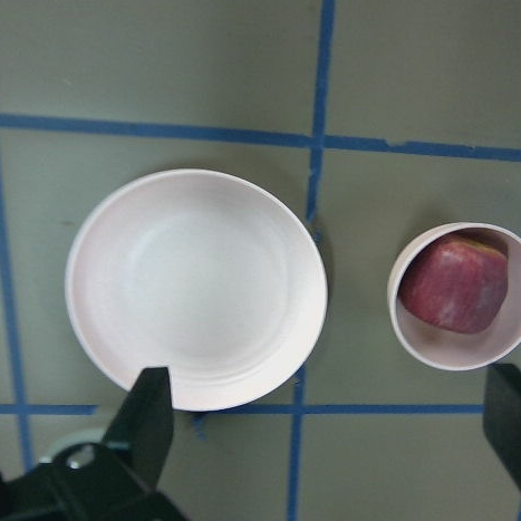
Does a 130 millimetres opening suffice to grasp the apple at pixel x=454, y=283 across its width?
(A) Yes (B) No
A
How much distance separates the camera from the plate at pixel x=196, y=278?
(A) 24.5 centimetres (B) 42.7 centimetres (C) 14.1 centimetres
B
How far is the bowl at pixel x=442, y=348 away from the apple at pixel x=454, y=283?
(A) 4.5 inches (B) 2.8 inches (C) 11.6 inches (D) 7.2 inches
B
